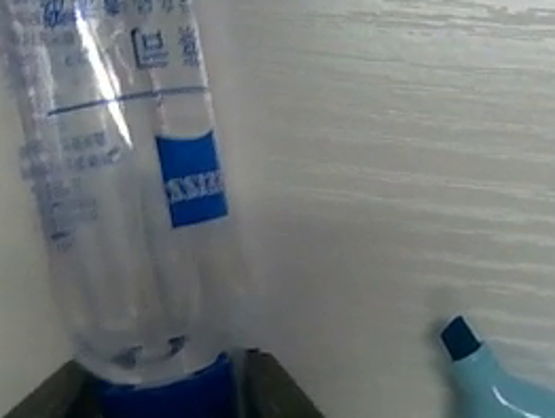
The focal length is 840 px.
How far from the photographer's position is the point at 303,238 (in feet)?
0.479

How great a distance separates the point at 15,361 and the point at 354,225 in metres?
0.067

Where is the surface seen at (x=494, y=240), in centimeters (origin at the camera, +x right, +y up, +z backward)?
(3.6, -0.6, -14.3)

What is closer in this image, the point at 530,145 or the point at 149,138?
the point at 149,138

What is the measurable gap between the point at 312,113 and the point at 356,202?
17 mm

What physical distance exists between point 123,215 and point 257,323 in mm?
39

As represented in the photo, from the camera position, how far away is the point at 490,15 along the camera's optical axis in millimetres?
141

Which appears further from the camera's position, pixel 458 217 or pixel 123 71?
pixel 458 217

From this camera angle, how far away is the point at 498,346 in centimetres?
14.4

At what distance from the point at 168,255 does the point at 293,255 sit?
31mm

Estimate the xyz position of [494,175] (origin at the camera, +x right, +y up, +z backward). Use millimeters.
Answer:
(35, 5, -143)

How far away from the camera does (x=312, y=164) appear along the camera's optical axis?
0.145 metres

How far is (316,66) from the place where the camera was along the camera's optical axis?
0.471 ft

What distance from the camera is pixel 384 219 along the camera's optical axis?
145mm

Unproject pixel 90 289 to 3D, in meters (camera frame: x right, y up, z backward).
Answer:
(-0.028, -0.012, -0.122)

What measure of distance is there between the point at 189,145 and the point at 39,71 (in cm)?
2.4

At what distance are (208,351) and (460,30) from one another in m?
0.066

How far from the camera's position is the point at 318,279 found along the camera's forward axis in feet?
0.480

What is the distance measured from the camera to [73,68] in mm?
117

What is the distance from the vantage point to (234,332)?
14.8cm
